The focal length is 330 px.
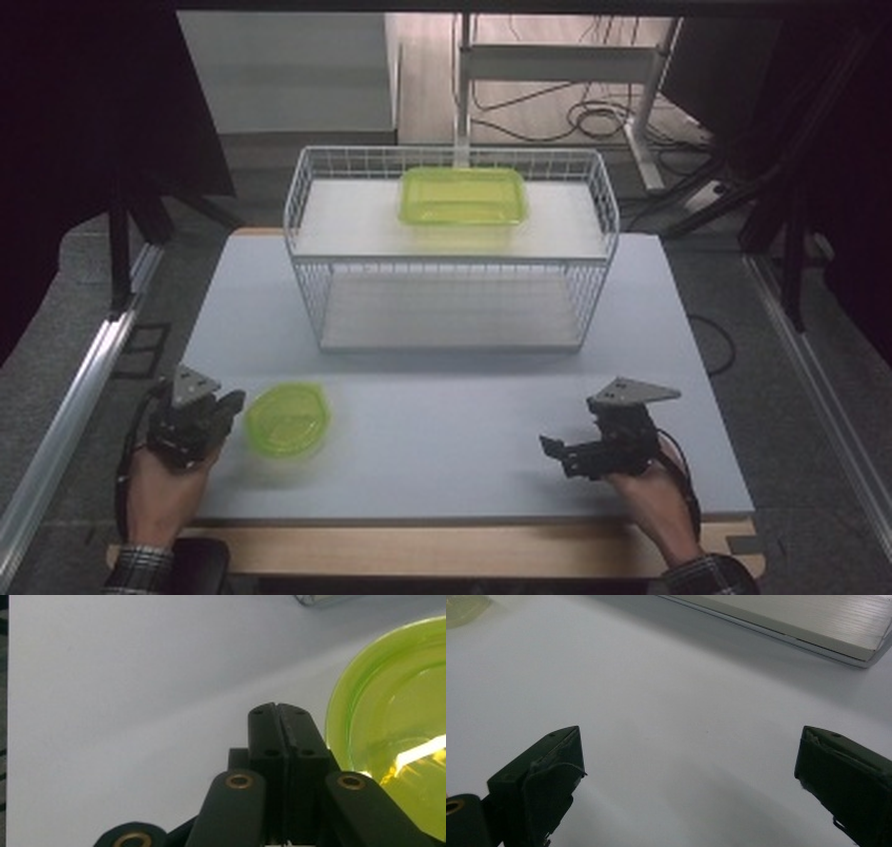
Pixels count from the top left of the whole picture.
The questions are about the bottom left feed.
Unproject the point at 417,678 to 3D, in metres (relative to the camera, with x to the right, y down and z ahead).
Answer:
(0.096, -0.021, 0.154)

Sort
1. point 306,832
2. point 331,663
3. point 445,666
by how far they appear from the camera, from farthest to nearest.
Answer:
point 331,663 > point 445,666 > point 306,832

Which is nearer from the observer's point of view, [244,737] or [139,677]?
[244,737]

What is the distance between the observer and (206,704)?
0.192m

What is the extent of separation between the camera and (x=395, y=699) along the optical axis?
154mm

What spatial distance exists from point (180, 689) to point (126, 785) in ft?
0.212

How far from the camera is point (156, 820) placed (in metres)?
0.161

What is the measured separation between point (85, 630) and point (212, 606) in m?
0.090

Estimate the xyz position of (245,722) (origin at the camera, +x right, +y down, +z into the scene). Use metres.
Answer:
(0.013, 0.001, 0.181)

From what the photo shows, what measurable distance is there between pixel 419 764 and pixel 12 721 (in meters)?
0.229

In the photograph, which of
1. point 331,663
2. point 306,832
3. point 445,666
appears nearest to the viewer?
point 306,832

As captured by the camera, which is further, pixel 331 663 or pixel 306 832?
pixel 331 663

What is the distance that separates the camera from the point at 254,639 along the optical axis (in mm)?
214

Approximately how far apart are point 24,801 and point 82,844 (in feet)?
0.147

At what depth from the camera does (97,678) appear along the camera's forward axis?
21.5 cm

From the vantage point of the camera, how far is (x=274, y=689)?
19.0cm

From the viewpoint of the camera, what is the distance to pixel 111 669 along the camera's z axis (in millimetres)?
218

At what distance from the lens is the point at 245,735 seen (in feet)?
0.580

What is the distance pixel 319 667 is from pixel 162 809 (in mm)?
120

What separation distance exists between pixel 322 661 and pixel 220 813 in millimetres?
153

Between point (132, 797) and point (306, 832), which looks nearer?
point (306, 832)

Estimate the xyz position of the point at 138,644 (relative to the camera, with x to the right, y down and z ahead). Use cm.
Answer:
(-5.6, -5.1, 22.8)

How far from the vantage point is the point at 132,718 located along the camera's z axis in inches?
7.65
